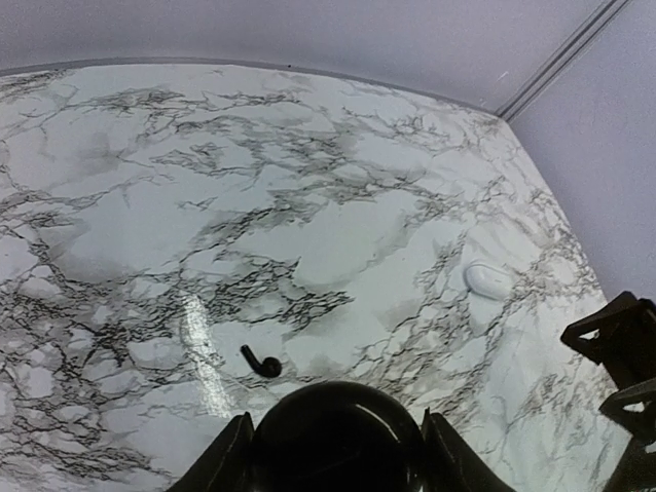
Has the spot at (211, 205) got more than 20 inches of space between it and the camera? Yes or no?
no

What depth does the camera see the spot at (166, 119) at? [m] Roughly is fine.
about 0.31 metres

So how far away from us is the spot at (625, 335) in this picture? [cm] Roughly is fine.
about 20 centimetres

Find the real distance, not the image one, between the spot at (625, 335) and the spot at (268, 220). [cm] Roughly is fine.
about 32 centimetres

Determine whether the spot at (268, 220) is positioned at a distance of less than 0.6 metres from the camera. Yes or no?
yes

